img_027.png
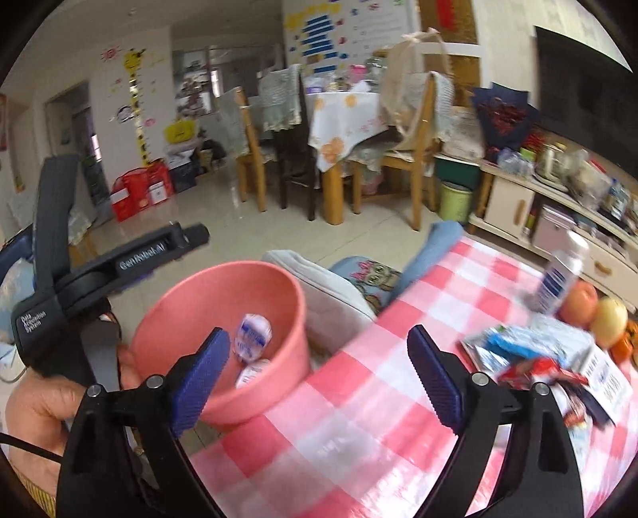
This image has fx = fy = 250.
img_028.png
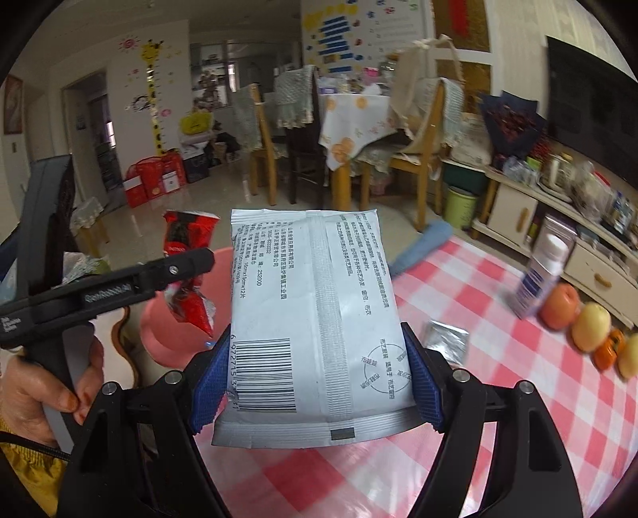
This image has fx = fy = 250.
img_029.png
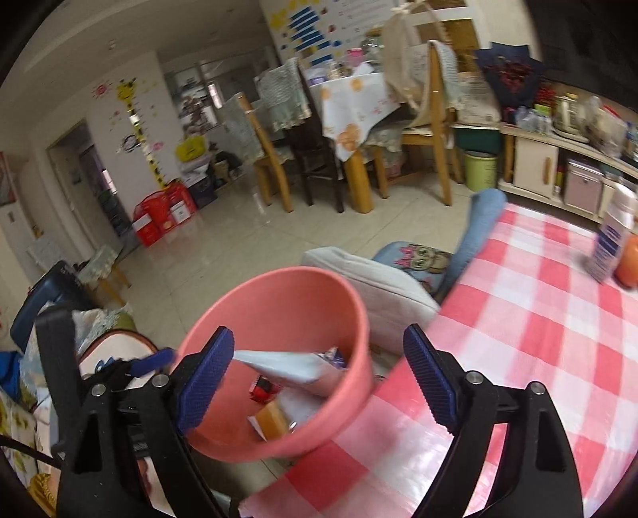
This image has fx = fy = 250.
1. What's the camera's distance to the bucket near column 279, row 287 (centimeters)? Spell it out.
Thirty centimetres.
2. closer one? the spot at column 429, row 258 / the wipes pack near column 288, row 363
The wipes pack near column 288, row 363.
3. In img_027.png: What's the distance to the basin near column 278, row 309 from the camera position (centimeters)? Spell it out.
Thirty-two centimetres.
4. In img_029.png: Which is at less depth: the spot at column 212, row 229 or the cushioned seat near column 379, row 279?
The cushioned seat near column 379, row 279.
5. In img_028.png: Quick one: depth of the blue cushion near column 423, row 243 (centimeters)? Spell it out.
Forty-three centimetres.
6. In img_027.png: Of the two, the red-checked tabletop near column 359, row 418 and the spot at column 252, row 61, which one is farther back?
The spot at column 252, row 61.
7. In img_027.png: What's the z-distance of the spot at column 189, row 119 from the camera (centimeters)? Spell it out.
Two hundred thirty-one centimetres.
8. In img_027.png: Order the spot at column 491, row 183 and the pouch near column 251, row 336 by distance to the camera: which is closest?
The pouch near column 251, row 336.
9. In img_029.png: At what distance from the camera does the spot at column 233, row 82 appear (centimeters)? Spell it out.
Three hundred thirty-eight centimetres.
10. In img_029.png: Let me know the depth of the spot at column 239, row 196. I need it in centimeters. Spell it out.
Two hundred forty-six centimetres.
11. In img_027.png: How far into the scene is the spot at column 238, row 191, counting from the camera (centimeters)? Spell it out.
Two hundred nineteen centimetres.
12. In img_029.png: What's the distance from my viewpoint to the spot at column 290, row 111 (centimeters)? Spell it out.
One hundred ten centimetres.
